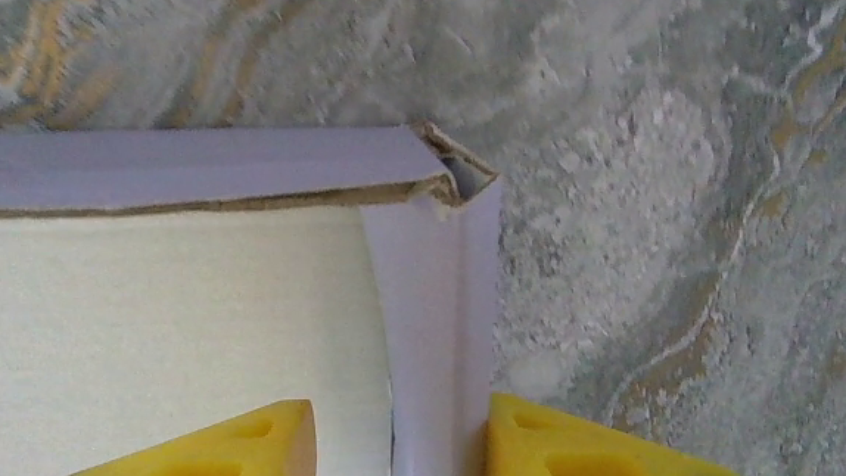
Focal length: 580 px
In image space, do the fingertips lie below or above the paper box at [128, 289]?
below

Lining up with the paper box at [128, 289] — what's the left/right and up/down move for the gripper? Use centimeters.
left: 5.0, up: 1.1

